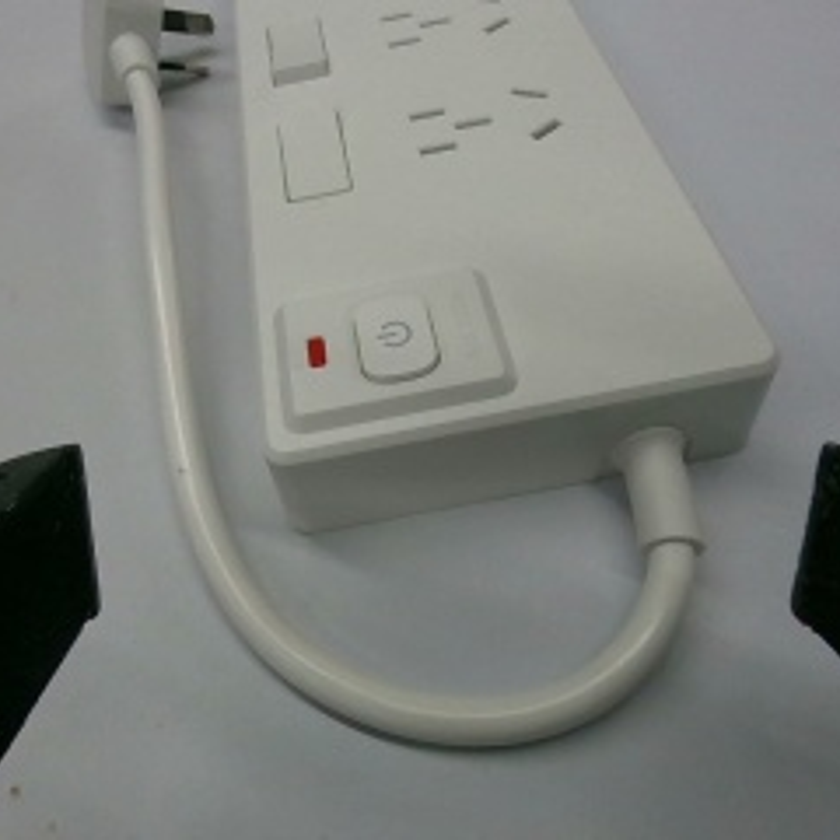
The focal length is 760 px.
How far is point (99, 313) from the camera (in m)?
0.180
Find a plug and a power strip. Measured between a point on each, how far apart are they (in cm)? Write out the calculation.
Plug: pixel (110, 89), depth ≈ 21.7 cm
Power strip: pixel (505, 316), depth ≈ 13.3 cm
Offset across the image ≈ 12.5 cm
Depth offset = 21.7 - 13.3 = 8.4 cm
Distance = √(offset across the image² + depth offset²) = √(12.5² + 8.4²) = 15.1 cm
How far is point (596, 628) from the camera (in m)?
0.125
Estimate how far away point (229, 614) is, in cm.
13.0
